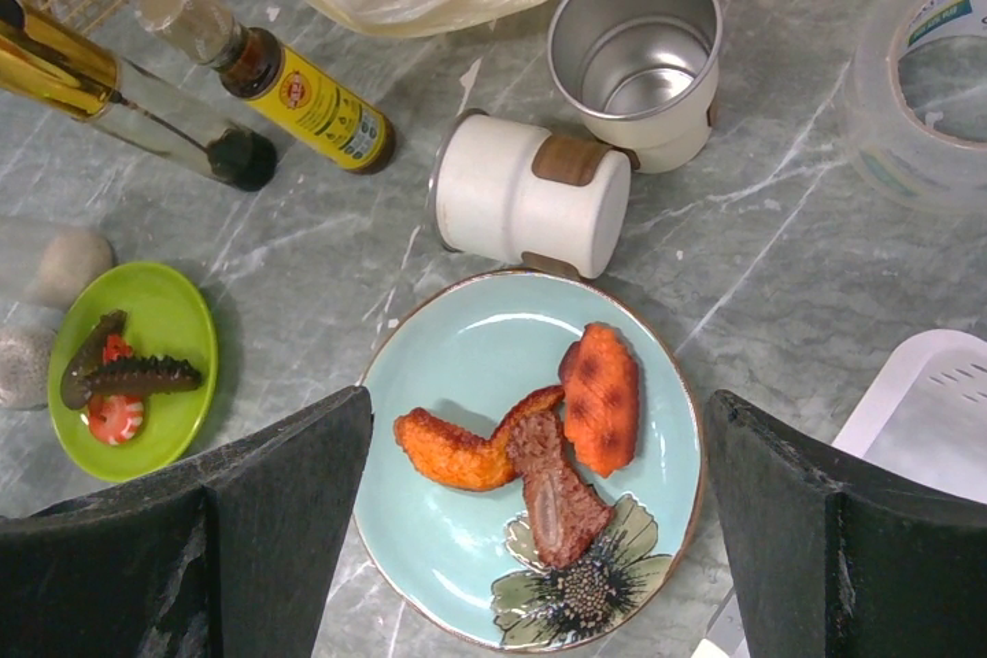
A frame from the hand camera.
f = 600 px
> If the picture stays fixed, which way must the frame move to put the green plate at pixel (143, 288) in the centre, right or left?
left
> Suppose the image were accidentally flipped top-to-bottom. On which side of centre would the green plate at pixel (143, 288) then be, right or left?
left
